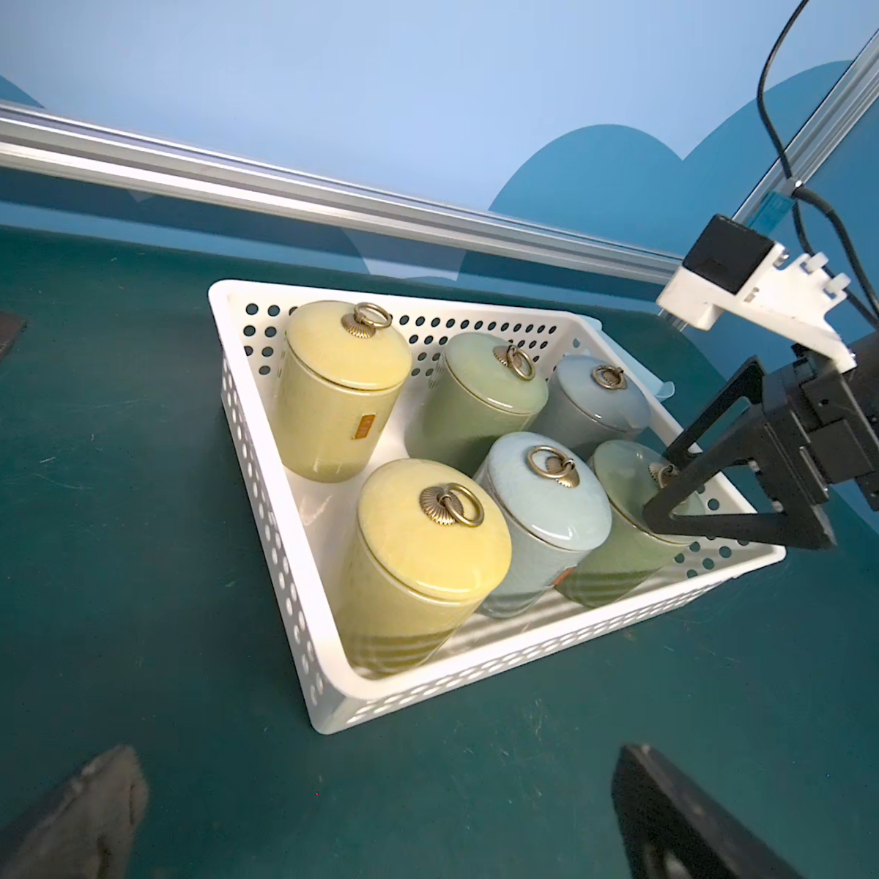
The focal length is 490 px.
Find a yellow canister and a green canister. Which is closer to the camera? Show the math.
Yellow canister: at (348, 358), depth ≈ 28.0 cm
Green canister: at (485, 401), depth ≈ 31.5 cm
Compare the depths: 28.0 < 31.5
Closer to the camera: yellow canister
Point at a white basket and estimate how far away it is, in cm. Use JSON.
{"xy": [324, 514], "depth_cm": 31.5}
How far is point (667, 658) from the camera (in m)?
0.343
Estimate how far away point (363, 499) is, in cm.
22.7
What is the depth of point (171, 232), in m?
0.458
